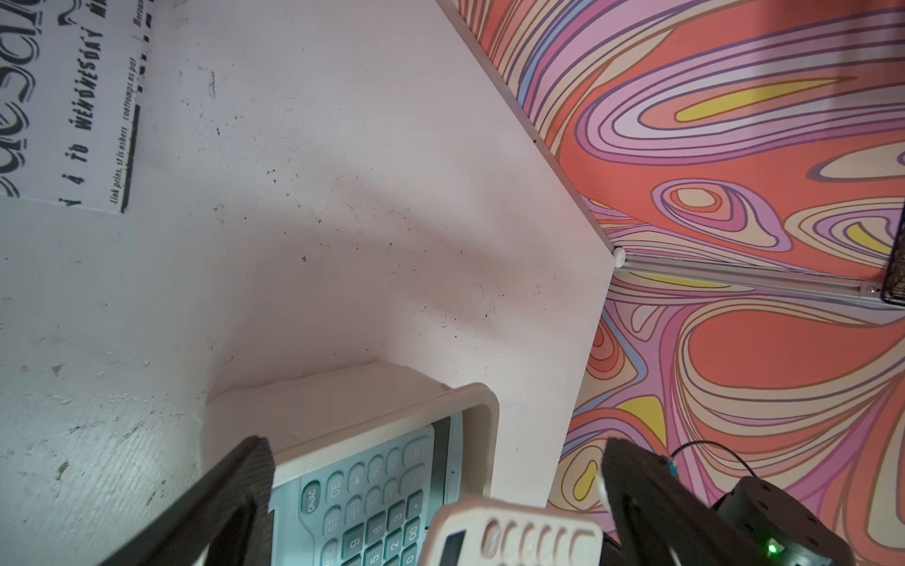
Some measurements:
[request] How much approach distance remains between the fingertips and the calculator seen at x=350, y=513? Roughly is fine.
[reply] 0.05 m
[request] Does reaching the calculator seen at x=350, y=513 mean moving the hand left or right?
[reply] left
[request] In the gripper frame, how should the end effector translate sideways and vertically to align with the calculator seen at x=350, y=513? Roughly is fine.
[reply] 0.07 m to the left and 0.13 m down
